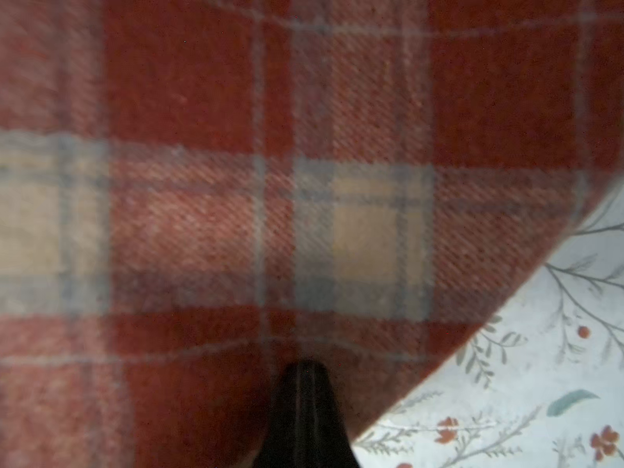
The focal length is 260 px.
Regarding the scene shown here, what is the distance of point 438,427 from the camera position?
0.393 feet

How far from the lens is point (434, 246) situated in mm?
90

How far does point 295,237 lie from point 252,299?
23 millimetres

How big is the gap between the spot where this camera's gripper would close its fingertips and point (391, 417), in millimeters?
45

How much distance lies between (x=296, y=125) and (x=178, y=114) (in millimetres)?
31

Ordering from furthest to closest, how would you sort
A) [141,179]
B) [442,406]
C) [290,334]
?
[442,406], [290,334], [141,179]

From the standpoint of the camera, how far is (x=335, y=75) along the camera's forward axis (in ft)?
0.245

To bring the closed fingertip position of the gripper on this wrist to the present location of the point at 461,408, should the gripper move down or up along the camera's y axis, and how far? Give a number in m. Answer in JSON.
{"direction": "down", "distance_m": 0.025}

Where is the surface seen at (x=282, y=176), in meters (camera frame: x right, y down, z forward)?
(-0.009, -0.016, 0.077)

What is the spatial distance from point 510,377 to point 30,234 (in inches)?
7.21

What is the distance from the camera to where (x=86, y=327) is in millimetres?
68

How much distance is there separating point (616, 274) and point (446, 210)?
117 mm

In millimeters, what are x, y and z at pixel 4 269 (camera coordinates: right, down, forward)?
(-72, 8, 61)

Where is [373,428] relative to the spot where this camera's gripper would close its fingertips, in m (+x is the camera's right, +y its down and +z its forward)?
(0.026, 0.028, 0.017)

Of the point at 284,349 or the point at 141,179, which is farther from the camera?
the point at 284,349

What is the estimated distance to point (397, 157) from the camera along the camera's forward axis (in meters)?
0.082

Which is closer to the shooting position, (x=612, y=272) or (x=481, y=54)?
(x=481, y=54)

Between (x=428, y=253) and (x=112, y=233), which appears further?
(x=428, y=253)

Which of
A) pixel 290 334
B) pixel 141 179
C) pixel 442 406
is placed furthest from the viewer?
pixel 442 406

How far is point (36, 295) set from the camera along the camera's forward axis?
63 millimetres

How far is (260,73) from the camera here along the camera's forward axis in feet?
0.231

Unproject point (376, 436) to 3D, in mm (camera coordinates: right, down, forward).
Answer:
(27, 81, 113)

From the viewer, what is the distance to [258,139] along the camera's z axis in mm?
73

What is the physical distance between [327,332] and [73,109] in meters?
0.089

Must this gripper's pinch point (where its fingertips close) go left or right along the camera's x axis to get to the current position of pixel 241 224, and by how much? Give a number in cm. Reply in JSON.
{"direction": "left", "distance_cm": 2.1}

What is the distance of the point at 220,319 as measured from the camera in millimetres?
82
